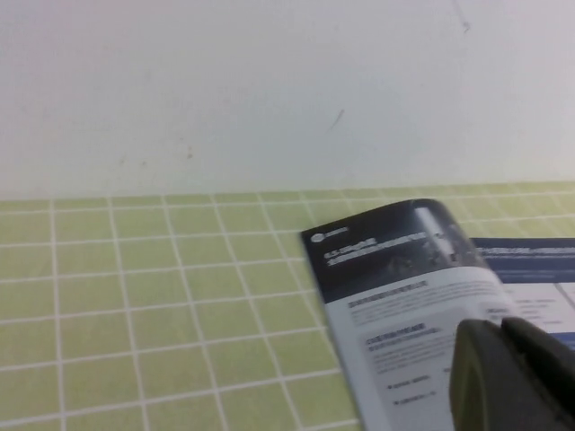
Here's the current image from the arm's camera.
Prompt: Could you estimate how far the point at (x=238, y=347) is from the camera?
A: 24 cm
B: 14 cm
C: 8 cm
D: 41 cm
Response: D

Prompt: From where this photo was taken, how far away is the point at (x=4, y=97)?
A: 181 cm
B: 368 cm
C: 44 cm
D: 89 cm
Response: C

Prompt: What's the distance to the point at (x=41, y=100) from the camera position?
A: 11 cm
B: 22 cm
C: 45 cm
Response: C

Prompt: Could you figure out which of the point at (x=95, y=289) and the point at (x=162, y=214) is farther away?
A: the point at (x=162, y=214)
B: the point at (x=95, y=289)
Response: A

